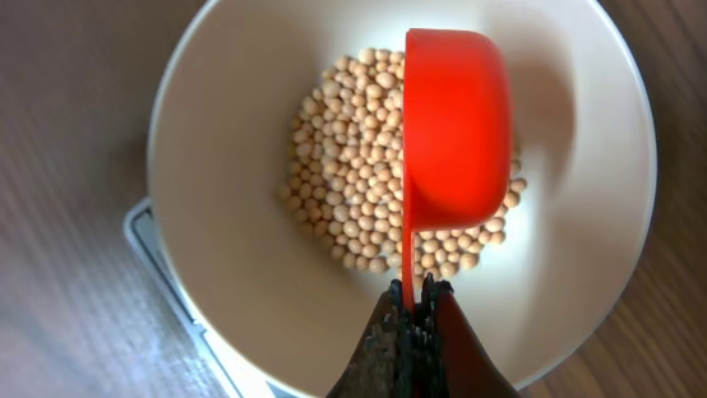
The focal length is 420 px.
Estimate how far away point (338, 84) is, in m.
0.196
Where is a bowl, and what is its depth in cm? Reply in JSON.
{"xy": [204, 74], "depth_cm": 15.0}
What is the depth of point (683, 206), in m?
0.230
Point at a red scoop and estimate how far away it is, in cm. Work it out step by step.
Pixel: (456, 125)
Endpoints: (404, 169), (509, 170)
Apparent size = √((509 − 404)² + (170 − 169)²) = 105 px
Physical size ≈ 2.8 cm
Distance from the camera = focal length × physical size / apparent size = 420 × 2.8 / 105 = 11.2 cm
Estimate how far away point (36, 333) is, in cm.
24.5
